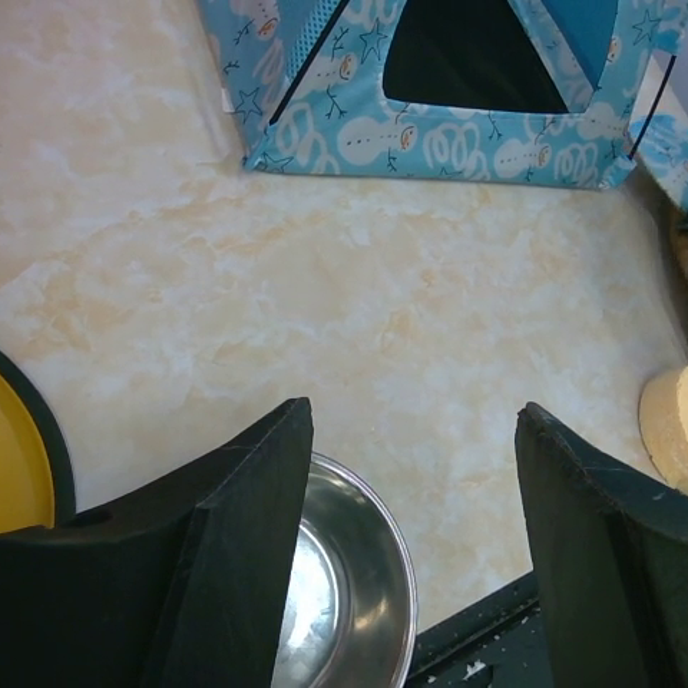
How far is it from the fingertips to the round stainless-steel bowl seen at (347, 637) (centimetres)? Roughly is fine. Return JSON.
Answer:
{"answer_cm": 18}
